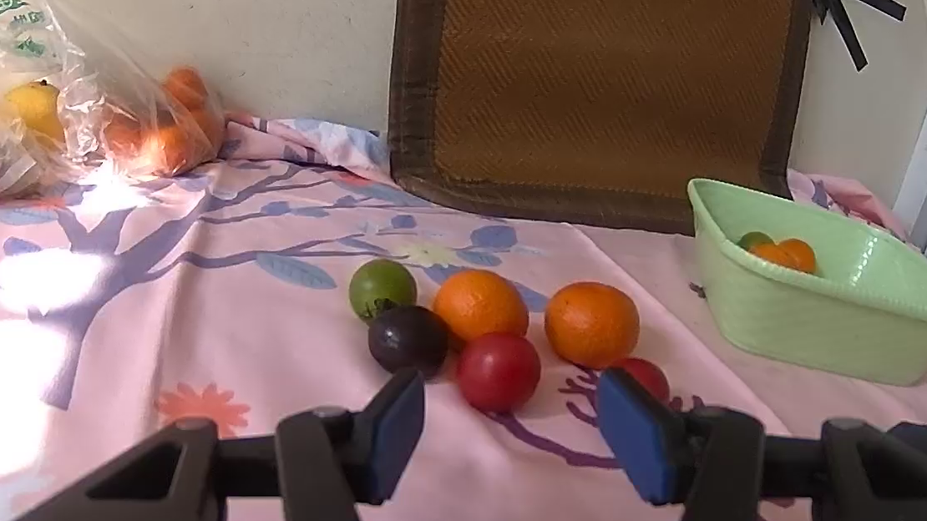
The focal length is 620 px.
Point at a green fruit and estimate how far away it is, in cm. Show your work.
Location: (378, 287)
Opposite edges: (349, 298), (411, 275)
Apparent size = √((411 − 349)² + (298 − 275)²) = 66 px
True size ≈ 2.7 cm
Distance = focal length × true size ÷ apparent size = 620 × 2.7 ÷ 66 = 25.4 cm
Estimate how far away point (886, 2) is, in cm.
57.2
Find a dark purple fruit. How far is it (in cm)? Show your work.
Location: (406, 336)
Opposite edges: (368, 335), (448, 343)
Apparent size = √((448 − 368)² + (343 − 335)²) = 80 px
True size ≈ 2.9 cm
Distance = focal length × true size ÷ apparent size = 620 × 2.9 ÷ 80 = 22.5 cm
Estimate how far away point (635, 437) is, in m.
0.112
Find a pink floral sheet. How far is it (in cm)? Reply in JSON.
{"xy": [16, 343], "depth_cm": 17.0}
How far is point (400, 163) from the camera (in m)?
0.466
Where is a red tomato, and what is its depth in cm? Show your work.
Location: (498, 370)
Opposite edges: (456, 372), (540, 372)
Apparent size = 540 − 456 = 84 px
True size ≈ 2.9 cm
Distance = focal length × true size ÷ apparent size = 620 × 2.9 ÷ 84 = 21.4 cm
